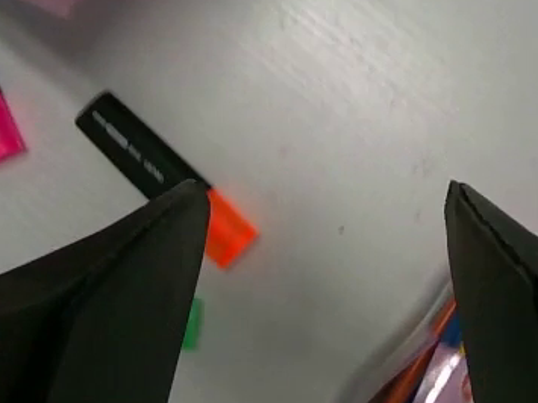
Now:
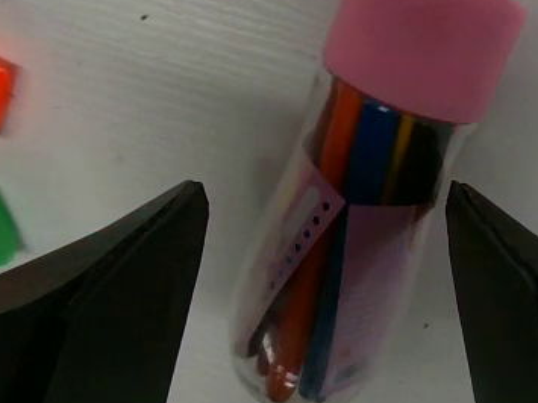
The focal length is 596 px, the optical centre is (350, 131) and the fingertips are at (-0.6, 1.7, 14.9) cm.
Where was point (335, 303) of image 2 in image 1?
out of view
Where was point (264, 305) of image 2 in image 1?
out of view
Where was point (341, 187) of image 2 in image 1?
[439, 334]
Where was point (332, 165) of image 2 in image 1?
[437, 323]
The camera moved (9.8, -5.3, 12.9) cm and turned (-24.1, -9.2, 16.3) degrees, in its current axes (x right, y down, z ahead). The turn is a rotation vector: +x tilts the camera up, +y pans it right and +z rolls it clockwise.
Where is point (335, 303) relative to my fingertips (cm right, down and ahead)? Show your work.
Same point in image 1: out of view, so can't triangulate
Depth by eye ≈ 14.8 cm
Right of the camera = (x − centre x) × depth ÷ focal length = (335 − 350) × 14.8 ÷ 596 = -0.4 cm
Down from the camera = (y − centre y) × depth ÷ focal length = (303 − 131) × 14.8 ÷ 596 = 4.3 cm
From the fingertips = (right, down, depth) − fingertips = (-0.4, 4.3, 14.8) − (-0.6, 1.7, 14.9) = (0.2, 2.6, -0.1) cm
Would closing now pinch that exact spot? maybe
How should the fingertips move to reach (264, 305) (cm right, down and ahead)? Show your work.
Same point in image 1: out of view, so can't triangulate
Depth by eye ≈ 15.6 cm
Right of the camera = (x − centre x) × depth ÷ focal length = (264 − 350) × 15.6 ÷ 596 = -2.3 cm
Down from the camera = (y − centre y) × depth ÷ focal length = (305 − 131) × 15.6 ÷ 596 = 4.6 cm
From the fingertips = (right, down, depth) − fingertips = (-2.3, 4.6, 15.6) − (-0.6, 1.7, 14.9) = (-1.7, 2.9, 0.7) cm
Would closing now pinch that exact spot? no
